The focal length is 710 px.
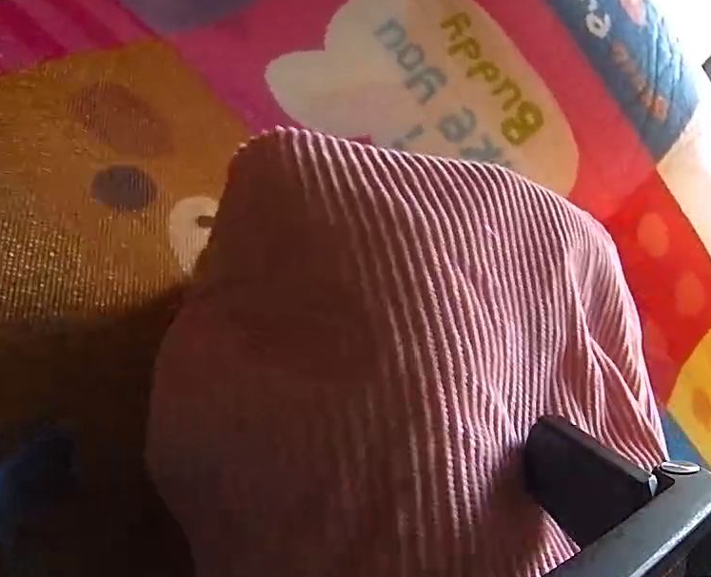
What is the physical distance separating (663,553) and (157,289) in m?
0.150

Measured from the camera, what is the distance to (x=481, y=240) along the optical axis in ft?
0.474

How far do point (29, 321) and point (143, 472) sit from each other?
46 millimetres

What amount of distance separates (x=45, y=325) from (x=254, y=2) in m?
0.209

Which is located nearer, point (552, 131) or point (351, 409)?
point (351, 409)

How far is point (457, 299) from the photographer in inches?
5.22

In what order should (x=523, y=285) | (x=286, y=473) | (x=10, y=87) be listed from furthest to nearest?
(x=10, y=87), (x=523, y=285), (x=286, y=473)

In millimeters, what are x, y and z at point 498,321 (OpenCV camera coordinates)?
(28, 7, 140)

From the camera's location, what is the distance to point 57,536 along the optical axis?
5.03 inches

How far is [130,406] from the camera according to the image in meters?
0.165

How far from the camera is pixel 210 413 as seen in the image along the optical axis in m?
0.126

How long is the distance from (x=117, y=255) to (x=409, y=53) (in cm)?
20.5

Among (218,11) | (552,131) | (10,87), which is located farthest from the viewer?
(552,131)

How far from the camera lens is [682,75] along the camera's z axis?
420 mm

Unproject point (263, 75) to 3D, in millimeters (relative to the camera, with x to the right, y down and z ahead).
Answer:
(-40, -93, 300)

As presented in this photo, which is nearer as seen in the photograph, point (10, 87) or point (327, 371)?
point (327, 371)

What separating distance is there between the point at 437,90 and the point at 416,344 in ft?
0.803

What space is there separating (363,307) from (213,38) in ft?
0.703

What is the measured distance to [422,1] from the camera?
0.339 m

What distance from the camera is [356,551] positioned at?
115 mm

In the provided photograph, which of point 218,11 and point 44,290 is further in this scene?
point 218,11

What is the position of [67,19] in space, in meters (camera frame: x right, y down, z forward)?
(-0.111, -0.104, 0.247)

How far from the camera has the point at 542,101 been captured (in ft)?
1.169
